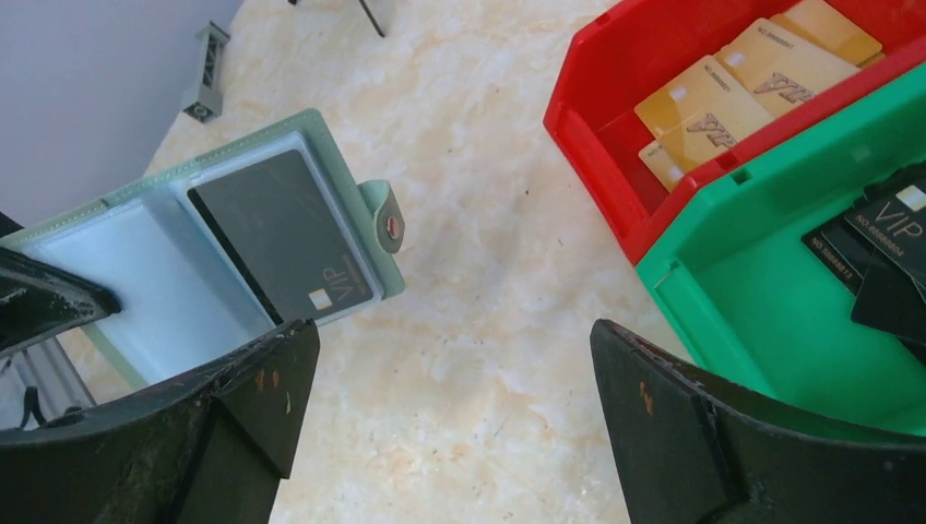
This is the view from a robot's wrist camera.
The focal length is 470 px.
Operator: how far is the tan credit card @ <785, 70> in front of gripper along the direction its pointing
I need it in centimetres.
Robot: 17.6 cm
Operator: distance left right from fingers to the thin credit card @ <264, 212>, in centimetres?
Robot: 8.7 cm left
Operator: How far should I advance the hand so its fingertips are level with the thin credit card @ <264, 212>, in centimetres?
Robot: 7.8 cm
Operator: what's the side-to-side gap from the fingers to the tan credit card @ <785, 70>
I need it in centimetres.
Robot: 18.8 cm right
